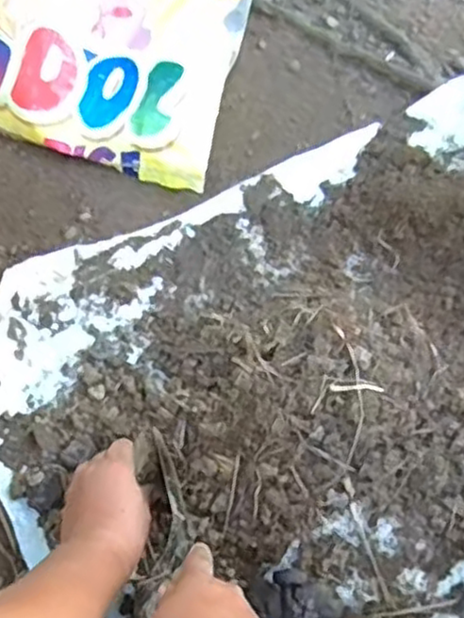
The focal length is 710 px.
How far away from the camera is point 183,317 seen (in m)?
0.718

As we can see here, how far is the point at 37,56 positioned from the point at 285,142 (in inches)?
11.65

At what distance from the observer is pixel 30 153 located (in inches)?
32.28

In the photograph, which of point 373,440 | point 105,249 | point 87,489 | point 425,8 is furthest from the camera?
point 425,8

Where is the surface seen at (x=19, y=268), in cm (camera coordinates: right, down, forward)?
(-21.3, -4.1, 70.0)

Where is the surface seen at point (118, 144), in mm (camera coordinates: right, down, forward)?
(-125, -179, 785)

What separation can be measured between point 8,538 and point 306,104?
1.988 feet

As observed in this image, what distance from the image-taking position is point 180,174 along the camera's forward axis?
0.787m

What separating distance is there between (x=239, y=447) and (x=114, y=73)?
446 mm

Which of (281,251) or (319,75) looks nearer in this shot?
(281,251)

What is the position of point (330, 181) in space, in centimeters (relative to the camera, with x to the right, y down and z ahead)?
(10.9, -14.3, 82.3)

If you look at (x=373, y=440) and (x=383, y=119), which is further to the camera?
(x=383, y=119)

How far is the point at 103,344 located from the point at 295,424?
8.26 inches

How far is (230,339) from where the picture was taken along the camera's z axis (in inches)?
26.98

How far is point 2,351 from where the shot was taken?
0.679m

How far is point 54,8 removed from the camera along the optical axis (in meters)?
0.765

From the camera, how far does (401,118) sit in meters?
0.879

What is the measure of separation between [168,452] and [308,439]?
0.126 metres

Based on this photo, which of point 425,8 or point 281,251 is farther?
point 425,8

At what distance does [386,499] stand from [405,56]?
0.583 meters

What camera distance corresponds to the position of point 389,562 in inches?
25.02

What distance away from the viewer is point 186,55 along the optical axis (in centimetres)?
79.6

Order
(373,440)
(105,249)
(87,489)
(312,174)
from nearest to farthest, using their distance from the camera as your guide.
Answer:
(87,489) < (373,440) < (105,249) < (312,174)
